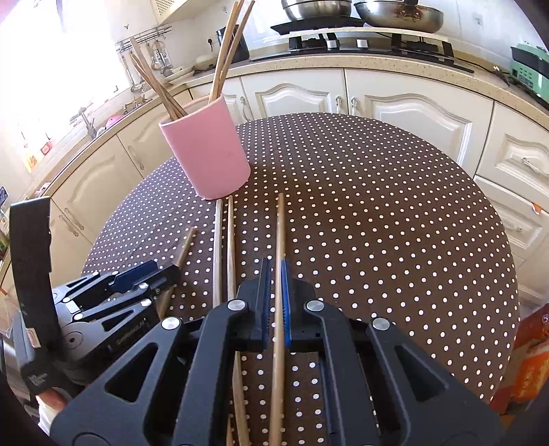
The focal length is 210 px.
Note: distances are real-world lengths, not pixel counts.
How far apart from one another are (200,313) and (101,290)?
0.303 feet

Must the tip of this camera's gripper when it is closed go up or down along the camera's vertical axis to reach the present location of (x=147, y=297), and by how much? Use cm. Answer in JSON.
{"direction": "down", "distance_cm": 2.2}

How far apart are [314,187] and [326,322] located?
175 millimetres

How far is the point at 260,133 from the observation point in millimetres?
359

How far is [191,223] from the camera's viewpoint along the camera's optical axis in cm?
23.6

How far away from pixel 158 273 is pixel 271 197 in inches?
5.60

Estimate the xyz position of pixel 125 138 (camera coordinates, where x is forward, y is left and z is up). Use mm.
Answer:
(745, 684, 329)

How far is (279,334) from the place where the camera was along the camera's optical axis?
133 millimetres

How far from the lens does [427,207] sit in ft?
0.566

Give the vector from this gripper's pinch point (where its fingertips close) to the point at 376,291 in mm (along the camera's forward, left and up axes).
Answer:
(8, -74, -24)

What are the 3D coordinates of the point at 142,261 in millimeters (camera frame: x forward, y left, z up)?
(212, 159, -60)

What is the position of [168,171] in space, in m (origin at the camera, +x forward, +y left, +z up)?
(0.350, 0.196, 0.073)

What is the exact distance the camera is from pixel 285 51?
27.28 inches

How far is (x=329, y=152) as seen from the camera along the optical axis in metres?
0.270

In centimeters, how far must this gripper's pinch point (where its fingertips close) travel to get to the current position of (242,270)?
6.0

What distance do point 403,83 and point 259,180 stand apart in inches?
17.37

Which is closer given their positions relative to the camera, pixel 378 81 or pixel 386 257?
pixel 386 257

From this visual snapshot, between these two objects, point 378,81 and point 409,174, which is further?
point 378,81

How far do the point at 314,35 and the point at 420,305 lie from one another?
3.256 feet

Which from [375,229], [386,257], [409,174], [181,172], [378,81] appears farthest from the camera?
[378,81]

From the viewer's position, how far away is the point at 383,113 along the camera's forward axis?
0.476m

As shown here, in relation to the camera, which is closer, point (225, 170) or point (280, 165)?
point (225, 170)

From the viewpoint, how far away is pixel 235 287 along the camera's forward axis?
169 mm

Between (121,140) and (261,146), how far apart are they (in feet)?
2.691

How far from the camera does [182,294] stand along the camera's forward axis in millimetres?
173

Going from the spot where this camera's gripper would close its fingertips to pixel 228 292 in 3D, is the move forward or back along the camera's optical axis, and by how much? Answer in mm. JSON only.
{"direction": "forward", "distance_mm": 36}

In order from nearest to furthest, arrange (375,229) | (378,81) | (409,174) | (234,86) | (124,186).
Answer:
(375,229) → (409,174) → (378,81) → (234,86) → (124,186)
